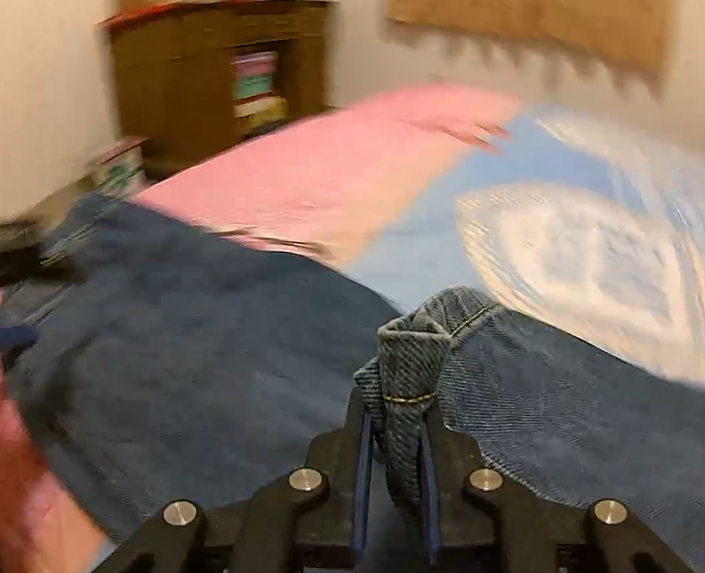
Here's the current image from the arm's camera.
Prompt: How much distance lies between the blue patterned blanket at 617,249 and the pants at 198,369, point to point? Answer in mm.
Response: 431

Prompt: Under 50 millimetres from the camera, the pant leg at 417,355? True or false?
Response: False.

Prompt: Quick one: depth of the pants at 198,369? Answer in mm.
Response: 232

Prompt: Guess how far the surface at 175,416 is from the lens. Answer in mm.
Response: 206

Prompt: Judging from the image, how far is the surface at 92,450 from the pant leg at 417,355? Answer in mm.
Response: 203

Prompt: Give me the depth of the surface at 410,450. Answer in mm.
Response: 98

